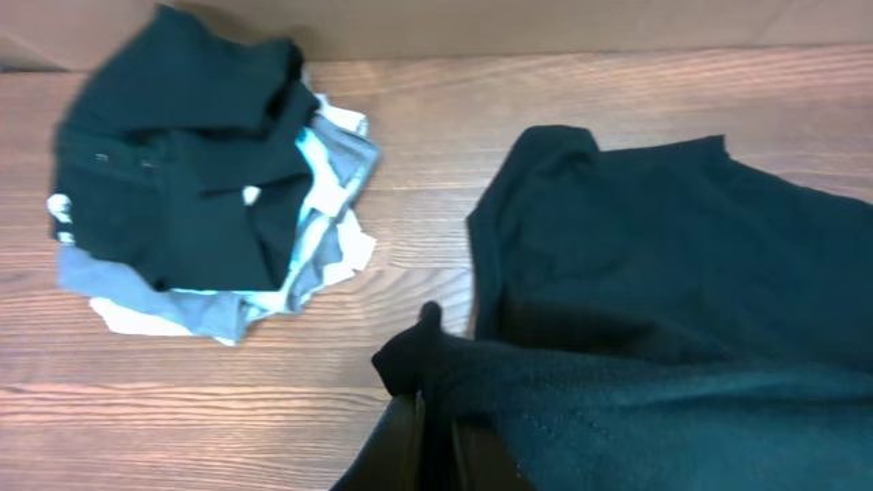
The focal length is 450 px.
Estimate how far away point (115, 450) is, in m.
0.452
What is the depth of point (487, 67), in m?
0.522
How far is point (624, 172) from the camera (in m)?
0.470
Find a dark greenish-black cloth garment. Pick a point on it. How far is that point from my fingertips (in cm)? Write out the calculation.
Where the fingertips would meet: at (434, 403), depth ≈ 9.5 cm
Dark greenish-black cloth garment: at (188, 115), depth ≈ 33.1 cm
Forward = object depth - fingertip depth = 33.1 - 9.5 = 23.6 cm
Right of the fingertips ≈ -18.7 cm
Down from the fingertips ≈ -13.3 cm
Straight-line distance = √(forward² + right² + down²) = √(23.6² + (-18.7)² + (-13.3)²) = 32.9 cm
